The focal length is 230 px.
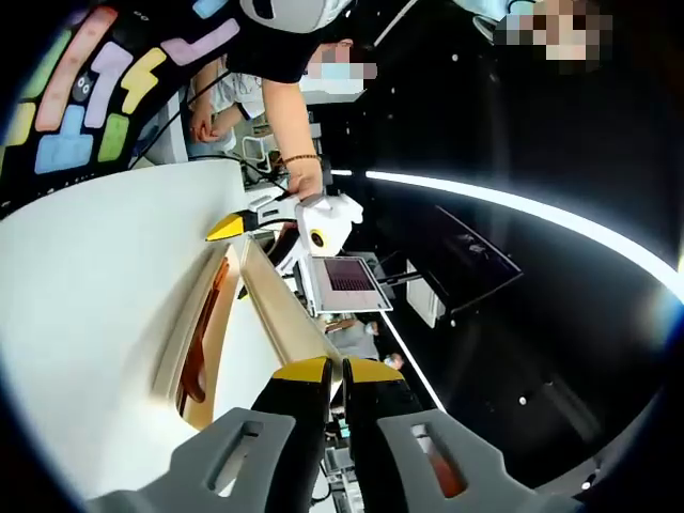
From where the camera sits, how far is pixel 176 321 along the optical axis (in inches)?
5.84

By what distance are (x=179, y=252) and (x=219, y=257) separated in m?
0.085

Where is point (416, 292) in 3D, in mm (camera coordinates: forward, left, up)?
(3291, -1182, -555)

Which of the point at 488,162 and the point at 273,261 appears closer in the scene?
the point at 273,261

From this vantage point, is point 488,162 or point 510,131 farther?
point 488,162

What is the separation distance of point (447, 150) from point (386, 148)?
152.8cm

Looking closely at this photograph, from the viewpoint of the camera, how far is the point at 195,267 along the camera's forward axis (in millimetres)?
205

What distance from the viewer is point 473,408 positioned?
7.761 feet

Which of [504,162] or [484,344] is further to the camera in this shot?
[484,344]

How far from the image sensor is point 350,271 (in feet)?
2.784

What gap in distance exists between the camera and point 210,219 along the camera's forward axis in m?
0.266

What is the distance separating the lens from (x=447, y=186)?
238.8 cm

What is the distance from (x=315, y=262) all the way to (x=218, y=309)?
0.651 metres

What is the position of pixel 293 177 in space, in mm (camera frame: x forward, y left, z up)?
(351, 75, 129)

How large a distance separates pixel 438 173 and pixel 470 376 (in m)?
2.905

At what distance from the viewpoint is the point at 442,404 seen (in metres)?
3.014

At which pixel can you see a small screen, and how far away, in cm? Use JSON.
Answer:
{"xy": [347, 280], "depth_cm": 79.4}

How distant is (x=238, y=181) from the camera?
1.473 feet
